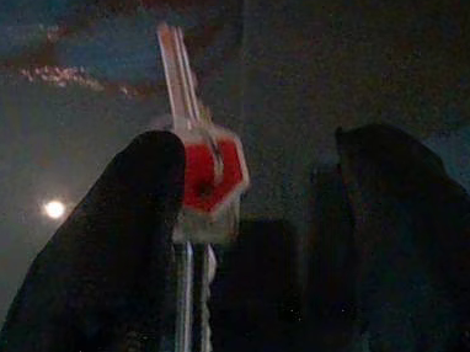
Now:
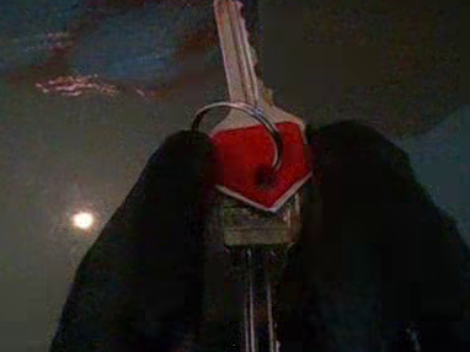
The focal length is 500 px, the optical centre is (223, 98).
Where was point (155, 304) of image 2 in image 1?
on the gripper
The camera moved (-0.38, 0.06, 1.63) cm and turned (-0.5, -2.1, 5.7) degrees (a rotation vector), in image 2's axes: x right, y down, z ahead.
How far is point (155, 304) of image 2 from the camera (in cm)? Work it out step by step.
In image 1: it moves with the camera, so can't triangulate
Depth by eye: about 6.1 cm
